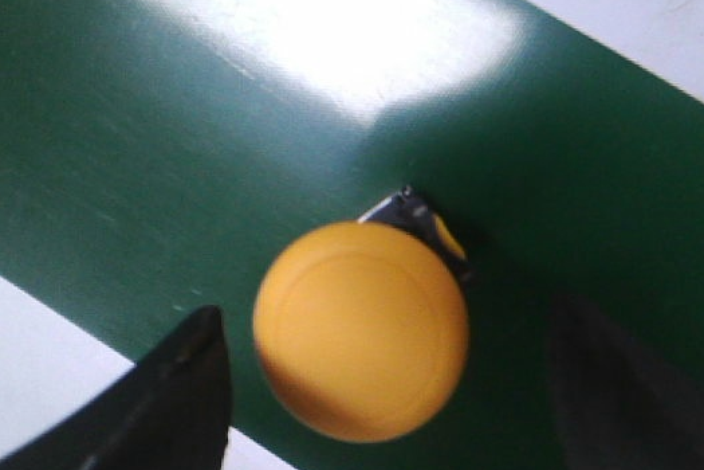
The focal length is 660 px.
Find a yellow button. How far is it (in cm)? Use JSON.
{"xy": [362, 320], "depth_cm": 11.9}
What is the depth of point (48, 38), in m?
0.197
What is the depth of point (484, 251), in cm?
18.8
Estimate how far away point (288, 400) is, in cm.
12.3
